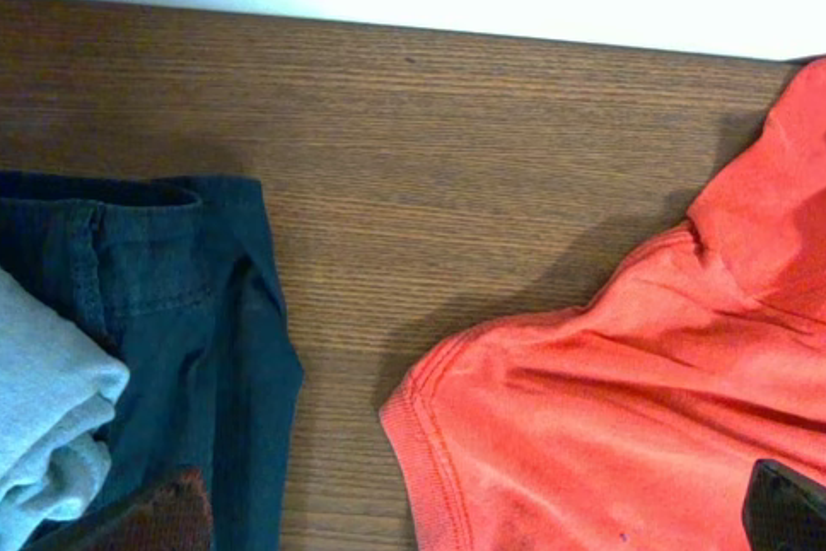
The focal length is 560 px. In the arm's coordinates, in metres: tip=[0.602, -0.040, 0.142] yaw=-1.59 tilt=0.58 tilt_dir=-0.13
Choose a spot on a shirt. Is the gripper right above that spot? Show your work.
Shirt: at (753, 381)
Spot straight below the gripper: (455, 416)
Offset right in the image ≈ 0.130 m
Offset up in the image ≈ 0.015 m
Image right, in the arm's axes = (cos(yaw), sin(yaw)) = (cos(-1.59), sin(-1.59)) = (-0.019, -1.000)
Image up, in the arm's axes = (-sin(yaw), cos(yaw)) = (1.000, -0.019)
Move = offset right × image right + offset up × image up = 0.130 × (-0.019, -1.000) + 0.015 × (1.000, -0.019) = (0.013, -0.130) m
New position = tip + move = (0.602, -0.040) + (0.013, -0.130) = (0.615, -0.170) m
Length of the move = √(0.013² + (-0.130)²) = 0.131 m
Lined up (within 0.02 m)? 0.131 ≥ 0.02, so no
